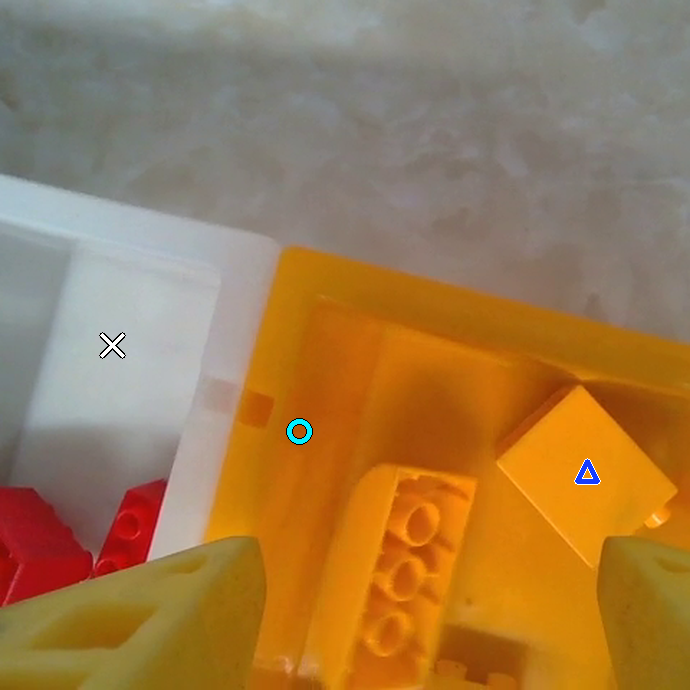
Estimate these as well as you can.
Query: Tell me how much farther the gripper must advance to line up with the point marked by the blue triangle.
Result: 2.1 inches in the pointing direction.
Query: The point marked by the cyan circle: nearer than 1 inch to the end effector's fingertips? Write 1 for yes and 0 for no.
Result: 0
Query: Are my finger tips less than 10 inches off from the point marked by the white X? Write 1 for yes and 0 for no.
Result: 1
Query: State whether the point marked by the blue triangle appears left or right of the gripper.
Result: Right, judging by the image.
